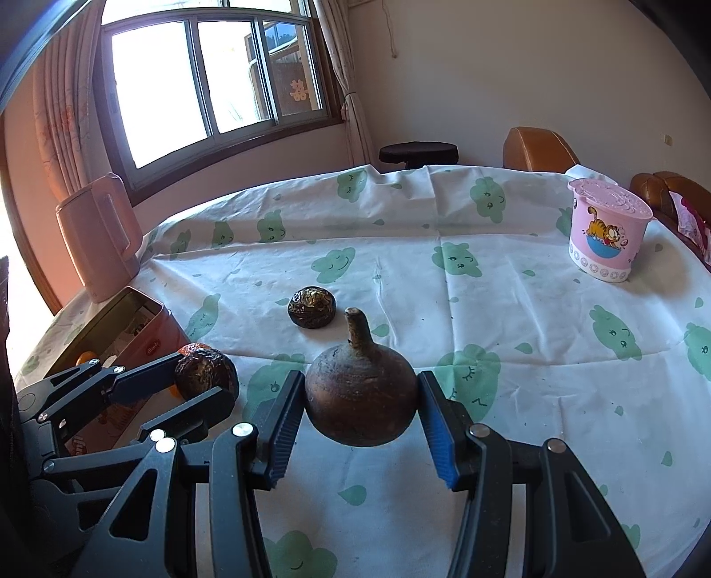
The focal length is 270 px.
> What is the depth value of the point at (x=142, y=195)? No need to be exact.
Estimated at 0.85 m.
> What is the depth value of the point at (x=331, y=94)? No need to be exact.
Estimated at 1.73 m.
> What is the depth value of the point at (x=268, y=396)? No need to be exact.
Estimated at 0.17 m.
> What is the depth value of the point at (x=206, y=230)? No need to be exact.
Estimated at 0.38 m.
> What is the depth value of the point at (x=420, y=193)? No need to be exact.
Estimated at 0.30 m.
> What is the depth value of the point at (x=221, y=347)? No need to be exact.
Estimated at 0.21 m.
